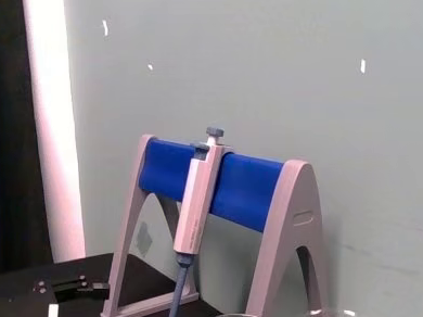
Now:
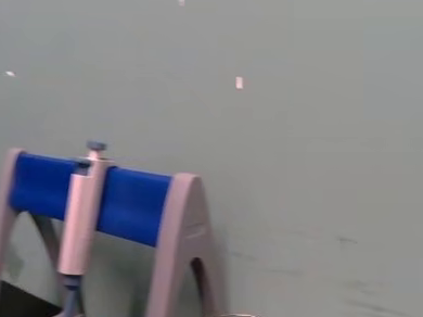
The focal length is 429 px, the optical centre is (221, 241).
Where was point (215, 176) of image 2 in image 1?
[331, 165]
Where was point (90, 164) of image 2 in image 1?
[208, 149]
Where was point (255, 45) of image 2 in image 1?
[383, 24]
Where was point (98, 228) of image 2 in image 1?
[211, 211]
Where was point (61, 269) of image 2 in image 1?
[175, 247]
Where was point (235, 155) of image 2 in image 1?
[354, 143]
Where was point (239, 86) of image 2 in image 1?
[361, 69]
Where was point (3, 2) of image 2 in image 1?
[149, 1]
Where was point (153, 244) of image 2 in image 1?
[261, 230]
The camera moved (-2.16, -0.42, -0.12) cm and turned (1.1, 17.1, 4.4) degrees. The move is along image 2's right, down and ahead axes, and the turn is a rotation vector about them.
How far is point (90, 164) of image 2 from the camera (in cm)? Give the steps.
Match in image 1: (208, 149)
Lens distortion: small
Corrected for the turn = (208, 149) rotated by (-1.1, -17.1, -4.4) degrees = (68, 159)
Shift in x = 68 - 90 = -22 px
Pixels from centre = 68 - 221 = -153 px
Depth = (focal length × move right - pixels from centre × move ahead) / shift = (429 × (-2.16) - (-153) × (-0.12)) / (-22) = (-926.64 - 18.36) / (-22) = -945 / (-22) = 43.0 cm
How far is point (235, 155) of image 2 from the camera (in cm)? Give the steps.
Match in image 1: (354, 143)
Lens distortion: small
Corrected for the turn = (354, 143) rotated by (-1.1, -17.1, -4.4) degrees = (215, 151)
Shift in x = 215 - 235 = -20 px
Pixels from centre = 215 - 221 = -6 px
Depth = (focal length × move right - pixels from centre × move ahead) / shift = (429 × (-2.16) - (-6) × (-0.12)) / (-20) = (-926.64 - 0.72) / (-20) = -927.36 / (-20) = 46.4 cm
